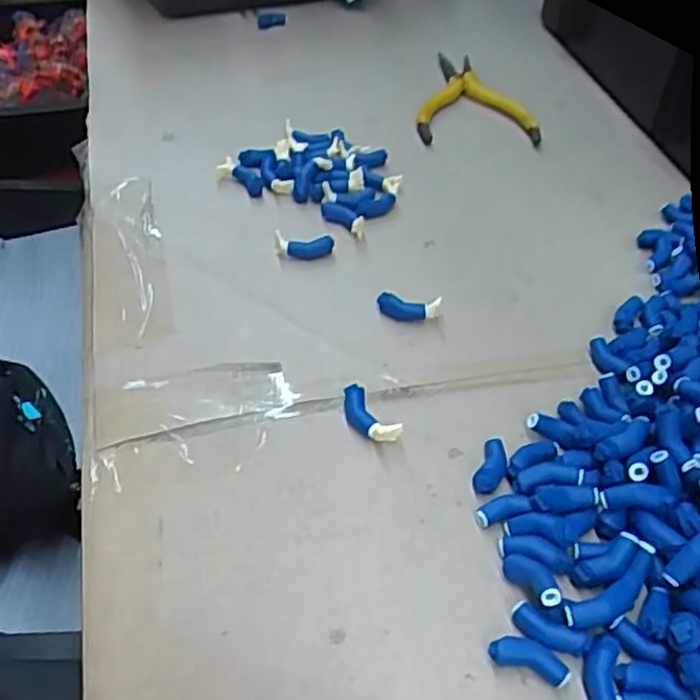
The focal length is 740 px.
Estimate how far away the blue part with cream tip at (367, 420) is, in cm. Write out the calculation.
Opposite edges: (343, 389), (395, 441)
Actual size parallel to the image plane ~ 2.9 cm
Size in pixels = sqrt((395 - 343)**2 + (441 - 389)**2) = 74 px
Depth = focal length * actual size / size in pixels = 740 * 2.9 / 74 = 29.0 cm
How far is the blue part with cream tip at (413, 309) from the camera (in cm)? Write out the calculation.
Opposite edges: (376, 304), (439, 311)
Actual size parallel to the image plane ~ 2.9 cm
Size in pixels = sqrt((439 - 376)**2 + (311 - 304)**2) = 63 px
Depth = focal length * actual size / size in pixels = 740 * 2.9 / 63 = 34.1 cm
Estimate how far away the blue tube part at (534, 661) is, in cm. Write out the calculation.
Opposite edges: (489, 643), (570, 674)
Actual size parallel to the image plane ~ 2.7 cm
Size in pixels = sqrt((570 - 489)**2 + (674 - 643)**2) = 87 px
Depth = focal length * actual size / size in pixels = 740 * 2.7 / 87 = 23.0 cm
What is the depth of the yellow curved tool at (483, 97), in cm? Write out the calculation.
Opposite edges: (415, 123), (538, 124)
Actual size parallel to the image plane ~ 8.4 cm
Size in pixels = sqrt((538 - 415)**2 + (124 - 123)**2) = 123 px
Depth = focal length * actual size / size in pixels = 740 * 8.4 / 123 = 50.5 cm
